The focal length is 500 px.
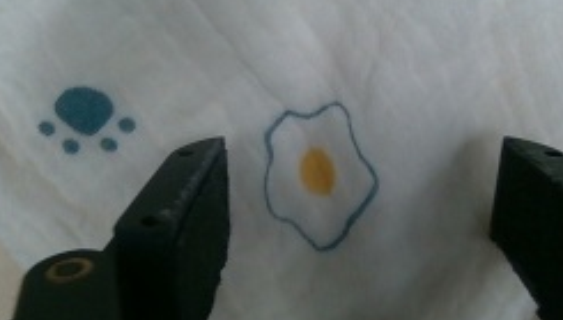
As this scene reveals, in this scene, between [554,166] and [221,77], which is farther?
[221,77]

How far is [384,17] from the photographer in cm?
11.0

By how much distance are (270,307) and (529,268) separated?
60 mm

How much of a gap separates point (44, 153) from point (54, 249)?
2.4 cm

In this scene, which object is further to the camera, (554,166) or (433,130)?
(433,130)

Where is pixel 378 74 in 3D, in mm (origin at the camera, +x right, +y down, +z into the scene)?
(22, -19, 112)

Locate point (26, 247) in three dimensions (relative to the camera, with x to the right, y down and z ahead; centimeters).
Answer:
(-6.1, 2.1, 12.5)

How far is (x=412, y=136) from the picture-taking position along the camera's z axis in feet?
0.372

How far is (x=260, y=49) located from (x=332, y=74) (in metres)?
0.017

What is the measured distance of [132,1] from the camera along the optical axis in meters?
0.114

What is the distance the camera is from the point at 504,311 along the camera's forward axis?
3.99 inches

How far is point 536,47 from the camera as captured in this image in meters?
0.108

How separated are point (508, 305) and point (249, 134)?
0.220 ft

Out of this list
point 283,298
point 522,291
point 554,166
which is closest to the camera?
point 554,166

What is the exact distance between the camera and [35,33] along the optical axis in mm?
116

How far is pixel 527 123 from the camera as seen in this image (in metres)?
0.105

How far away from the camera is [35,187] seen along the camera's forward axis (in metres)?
0.122

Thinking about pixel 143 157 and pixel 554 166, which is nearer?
pixel 554 166

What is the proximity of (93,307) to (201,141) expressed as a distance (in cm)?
5.0

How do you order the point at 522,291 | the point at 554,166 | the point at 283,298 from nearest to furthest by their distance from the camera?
the point at 554,166 < the point at 522,291 < the point at 283,298

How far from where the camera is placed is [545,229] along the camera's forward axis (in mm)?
77

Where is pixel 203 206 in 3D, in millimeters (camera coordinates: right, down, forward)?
(-12, 7, 83)

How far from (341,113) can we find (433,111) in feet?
0.069
